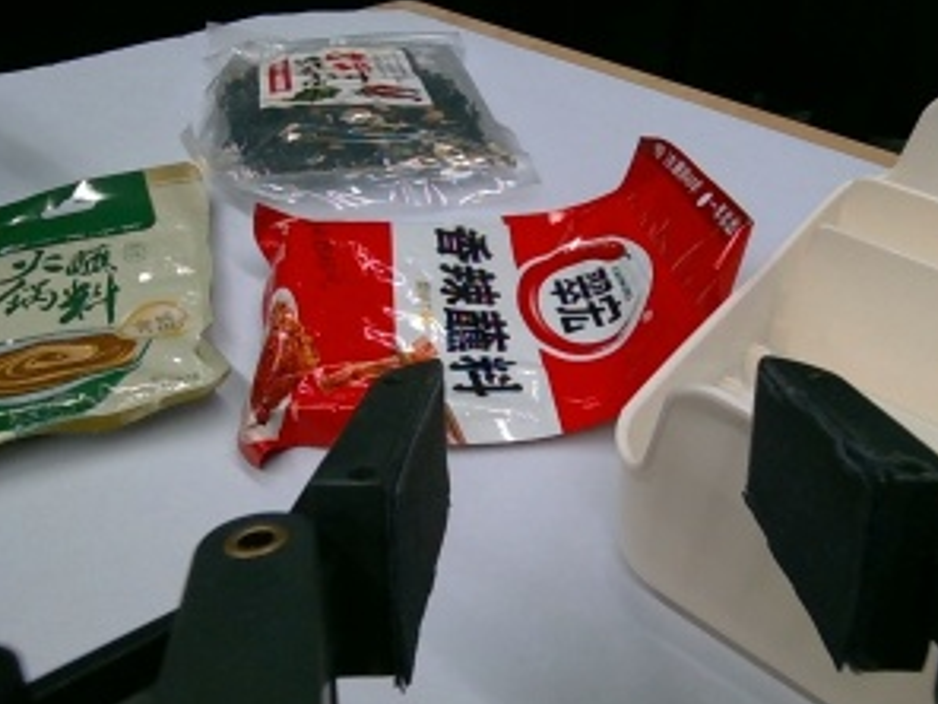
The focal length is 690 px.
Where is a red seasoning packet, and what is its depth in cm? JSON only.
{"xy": [552, 299], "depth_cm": 31.4}
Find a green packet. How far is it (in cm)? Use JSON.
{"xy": [39, 337], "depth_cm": 27.1}
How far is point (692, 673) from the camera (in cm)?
19.3
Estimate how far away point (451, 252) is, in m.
0.323
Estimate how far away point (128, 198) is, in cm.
34.9
